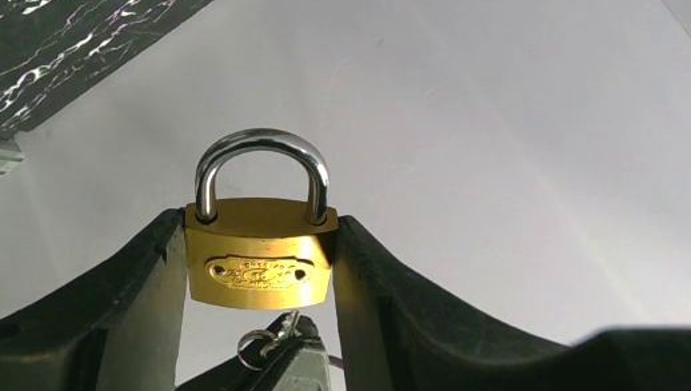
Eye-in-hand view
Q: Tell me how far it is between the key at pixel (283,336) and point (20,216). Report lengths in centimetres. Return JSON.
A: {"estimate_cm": 61.9}
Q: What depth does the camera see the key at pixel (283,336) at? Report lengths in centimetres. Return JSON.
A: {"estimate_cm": 18.7}
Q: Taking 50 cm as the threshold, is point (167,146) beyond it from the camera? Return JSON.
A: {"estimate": true}
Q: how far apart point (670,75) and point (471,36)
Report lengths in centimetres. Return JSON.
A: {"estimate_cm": 23.4}
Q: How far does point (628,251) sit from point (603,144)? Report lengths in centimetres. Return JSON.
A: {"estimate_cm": 12.5}
